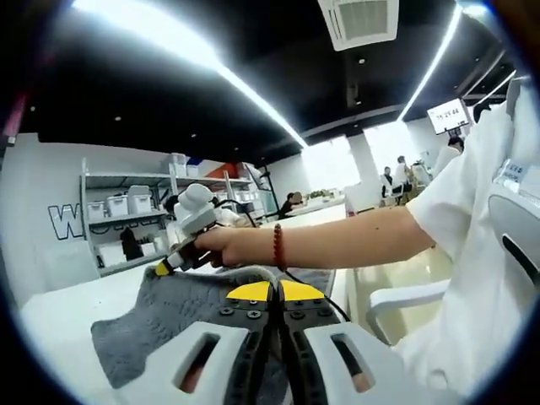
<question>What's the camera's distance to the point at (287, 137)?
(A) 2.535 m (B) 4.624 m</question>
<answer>B</answer>
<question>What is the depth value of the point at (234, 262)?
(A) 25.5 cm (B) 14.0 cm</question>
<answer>A</answer>
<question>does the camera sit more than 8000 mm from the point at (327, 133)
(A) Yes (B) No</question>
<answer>B</answer>
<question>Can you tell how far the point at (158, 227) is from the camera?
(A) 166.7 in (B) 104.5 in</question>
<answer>B</answer>
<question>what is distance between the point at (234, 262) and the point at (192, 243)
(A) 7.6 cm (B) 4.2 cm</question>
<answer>A</answer>
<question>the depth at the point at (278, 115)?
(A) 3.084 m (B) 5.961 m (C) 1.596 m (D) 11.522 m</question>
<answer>A</answer>
